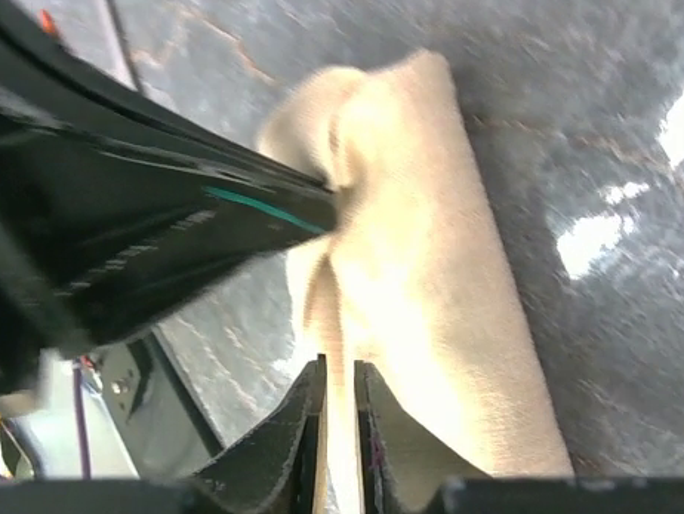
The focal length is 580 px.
<question>Of the surface at (x=604, y=94) and the surface at (x=313, y=251), which is a longer way from the camera?</question>
<answer>The surface at (x=313, y=251) sits farther back.</answer>
<question>the depth at the surface at (x=67, y=276)?</question>
<answer>The surface at (x=67, y=276) sits about 14.4 cm away.</answer>
<question>how far away is the surface at (x=179, y=412) from the camera in this shot</question>
<answer>34.9 cm.</answer>
<question>Say the depth of the surface at (x=256, y=11).</question>
<answer>Maybe 23.0 cm.</answer>
